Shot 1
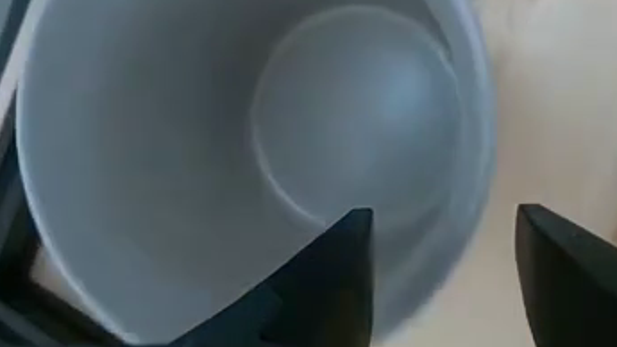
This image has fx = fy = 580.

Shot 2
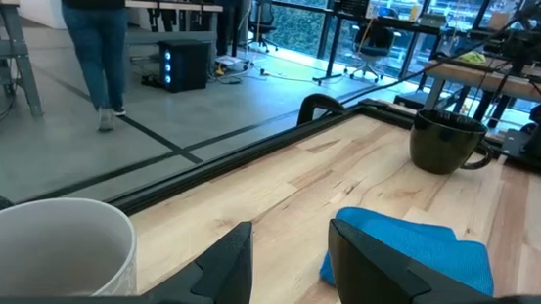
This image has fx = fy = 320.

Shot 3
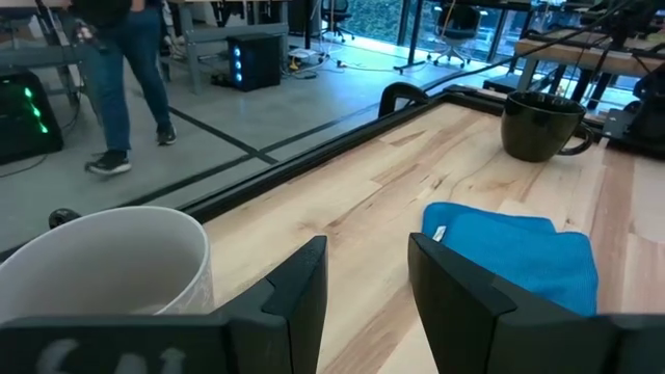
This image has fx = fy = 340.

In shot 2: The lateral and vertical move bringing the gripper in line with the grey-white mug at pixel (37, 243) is 6.5 in to the left and 2.4 in down.
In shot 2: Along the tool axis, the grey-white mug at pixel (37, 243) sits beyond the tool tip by 3.6 in.
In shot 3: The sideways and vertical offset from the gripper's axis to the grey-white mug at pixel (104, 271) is 6.5 in to the left and 2.8 in down.
